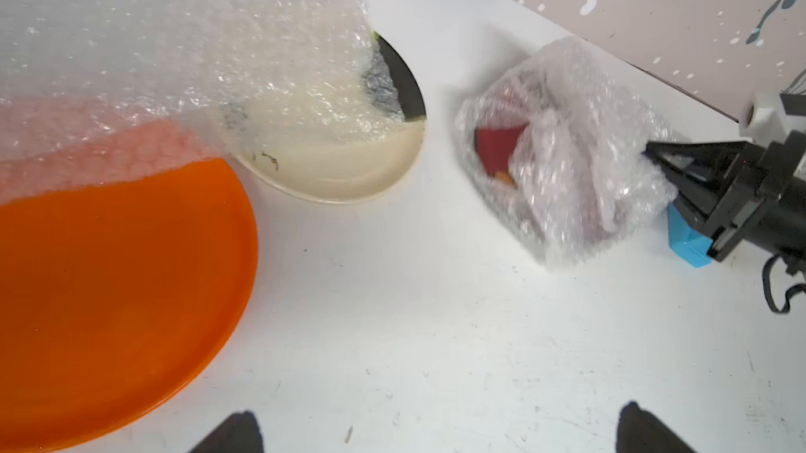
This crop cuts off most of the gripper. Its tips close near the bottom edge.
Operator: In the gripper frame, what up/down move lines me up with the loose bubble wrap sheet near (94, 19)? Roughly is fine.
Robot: In the gripper's own frame, the vertical correction needed to align with the loose bubble wrap sheet near (94, 19) is 8 cm up.
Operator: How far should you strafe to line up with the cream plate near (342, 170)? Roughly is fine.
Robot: I'd say 7 cm to the left.
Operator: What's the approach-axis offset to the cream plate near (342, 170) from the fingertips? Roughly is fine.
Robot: Close to 19 cm.
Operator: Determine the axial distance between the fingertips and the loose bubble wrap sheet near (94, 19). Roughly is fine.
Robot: Roughly 15 cm ahead of the tips.
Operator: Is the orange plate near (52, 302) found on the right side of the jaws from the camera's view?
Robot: Nope.
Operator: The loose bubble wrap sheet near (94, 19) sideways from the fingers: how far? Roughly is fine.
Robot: 17 cm to the left to line up with the loose bubble wrap sheet near (94, 19).
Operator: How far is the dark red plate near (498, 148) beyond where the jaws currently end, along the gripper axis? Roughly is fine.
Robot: Looks like 26 cm.
